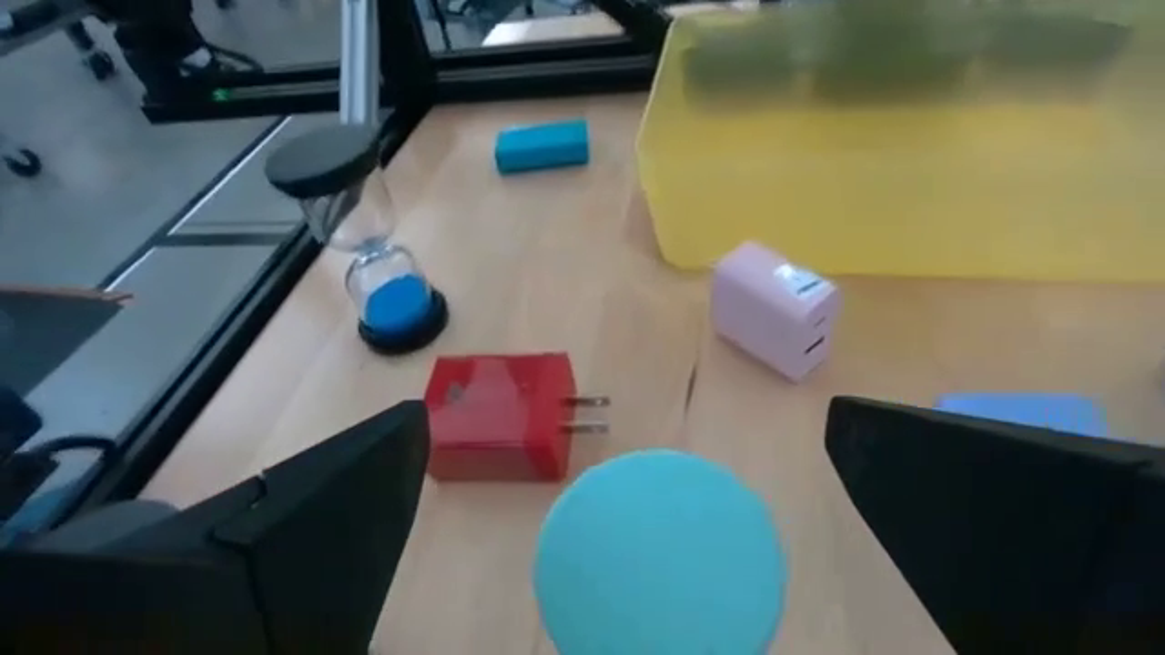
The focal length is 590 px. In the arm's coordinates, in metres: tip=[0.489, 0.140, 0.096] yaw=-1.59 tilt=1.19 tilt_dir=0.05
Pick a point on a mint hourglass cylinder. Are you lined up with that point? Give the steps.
Mint hourglass cylinder: at (659, 550)
Going straight down, the gripper lands at: (641, 459)
Gap right in the image ≈ 0.002 m
Gap up in the image ≈ -0.019 m
Image right, in the arm's axes = (cos(yaw), sin(yaw)) = (cos(-1.59), sin(-1.59)) = (-0.019, -1.000)
Image up, in the arm's axes = (-sin(yaw), cos(yaw)) = (1.000, -0.019)
Move = gap right × image right + gap up × image up = 0.002 × (-0.019, -1.000) + (-0.019) × (1.000, -0.019) = (-0.019, -0.002) m
Target = tip + move = (0.489, 0.140) + (-0.019, -0.002) = (0.470, 0.138) m
Distance to move = √((-0.019)² + (-0.002)²) = 0.019 m
Lined up (within 0.02 m)? 0.019 < 0.02, so yes
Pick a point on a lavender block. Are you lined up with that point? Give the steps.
Lavender block: at (774, 310)
Going straight down, the gripper lands at: (641, 459)
Gap right in the image ≈ 0.054 m
Gap up in the image ≈ 0.102 m
Image right, in the arm's axes = (cos(yaw), sin(yaw)) = (cos(-1.59), sin(-1.59)) = (-0.019, -1.000)
Image up, in the arm's axes = (-sin(yaw), cos(yaw)) = (1.000, -0.019)
Move = gap right × image right + gap up × image up = 0.054 × (-0.019, -1.000) + 0.102 × (1.000, -0.019) = (0.101, -0.056) m
Target = tip + move = (0.489, 0.140) + (0.101, -0.056) = (0.590, 0.084) m
Distance to move = √(0.101² + (-0.056)²) = 0.115 m
Lined up (within 0.02 m)? 0.115 ≥ 0.02, so no
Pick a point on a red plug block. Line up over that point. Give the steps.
Red plug block: at (501, 415)
Going straight down, the gripper lands at: (641, 459)
Gap right in the image ≈ -0.052 m
Gap up in the image ≈ 0.071 m
Image right, in the arm's axes = (cos(yaw), sin(yaw)) = (cos(-1.59), sin(-1.59)) = (-0.019, -1.000)
Image up, in the arm's axes = (-sin(yaw), cos(yaw)) = (1.000, -0.019)
Move = gap right × image right + gap up × image up = -0.052 × (-0.019, -1.000) + 0.071 × (1.000, -0.019) = (0.072, 0.051) m
Target = tip + move = (0.489, 0.140) + (0.072, 0.051) = (0.561, 0.191) m
Distance to move = √(0.072² + 0.051²) = 0.088 m
Lined up before moving (within 0.02 m)? 0.088 ≥ 0.02, so no
